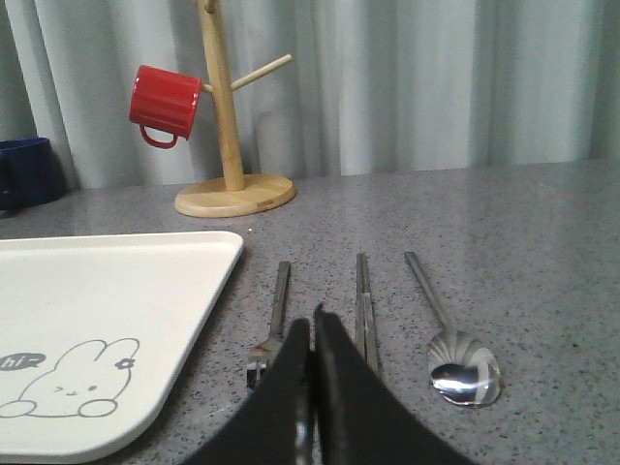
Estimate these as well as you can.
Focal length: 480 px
From the wrist camera, does the fork handle show up left or right of the gripper?
left

The distance from the gripper fingertips to the spoon is what? I need it in metres. Digits only.
0.161

Is the tray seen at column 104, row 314 within a radius of 0.2 m around the gripper fingertips?
nope

In gripper-forward terms, how far away is the fork handle from the tips? I need it in metres. Digits only.
0.171

